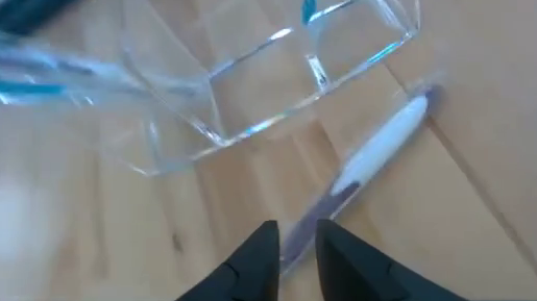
<question>what's the in-plane offset to the toothbrush from the tool tip's line
A: left: 3.5 cm, up: 0.5 cm
B: right: 3.5 cm, up: 0.5 cm</question>
<answer>B</answer>
<question>How far to go forward till I'm level with the toothbrush?
A: 5.2 cm
B: 3.2 cm</question>
<answer>A</answer>
